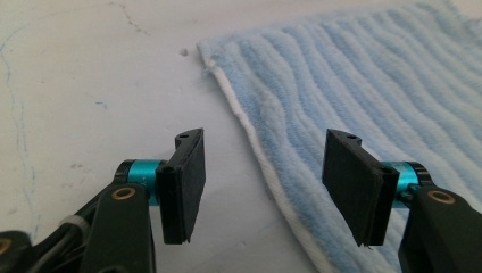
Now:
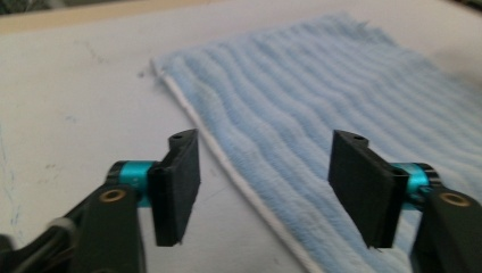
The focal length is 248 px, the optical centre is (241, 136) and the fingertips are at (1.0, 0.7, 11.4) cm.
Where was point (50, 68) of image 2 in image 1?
[81, 36]
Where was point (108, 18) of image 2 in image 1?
out of view
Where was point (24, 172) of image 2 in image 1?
[47, 170]
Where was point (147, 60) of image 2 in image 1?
[193, 42]
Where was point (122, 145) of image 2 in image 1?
[159, 145]
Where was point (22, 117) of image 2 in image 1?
[47, 98]
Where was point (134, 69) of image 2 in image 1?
[177, 45]
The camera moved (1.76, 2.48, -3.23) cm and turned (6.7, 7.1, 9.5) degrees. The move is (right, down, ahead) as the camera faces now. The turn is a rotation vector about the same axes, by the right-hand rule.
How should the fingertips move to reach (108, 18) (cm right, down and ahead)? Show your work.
Match in image 1: out of view, so can't triangulate
Estimated depth ≈ 23.6 cm
Right of the camera ≈ -12.8 cm
Down from the camera ≈ -11.3 cm
Offset = (right, down, depth) - fingertips = (-12.8, -11.3, 23.6) - (1.0, 0.7, 11.4) = (-13.8, -12.0, 12.2) cm
Between the fingers? no
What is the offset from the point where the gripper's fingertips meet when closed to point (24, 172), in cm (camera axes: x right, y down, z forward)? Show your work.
Match in image 1: (47, 170)
Lens distortion: small
Corrected for the turn = (47, 170) rotated by (-6.7, -7.1, -9.5) degrees = (-3, 246)
Parallax in y = 246 - 172 = 74 px
Pixels from centre = 246 - 136 = 110 px
Depth = (focal length · move down - pixels from centre · move ahead) / parallax = (248 · 2.48 - 110 · (-3.23)) / 74 = (615.04 - (-355.3)) / 74 = 970.34 / 74 = 13.1 cm
Right of the camera = (x - centre x) · depth / focal length = (24 - 241) · 13.1 / 248 = -11.5 cm
Down from the camera = (y - centre y) · depth / focal length = (172 - 136) · 13.1 / 248 = 1.9 cm
Offset = (right, down, depth) - fingertips = (-11.5, 1.9, 13.1) - (1.0, 0.7, 11.4) = (-12.5, 1.2, 1.7) cm
Between the fingers? no
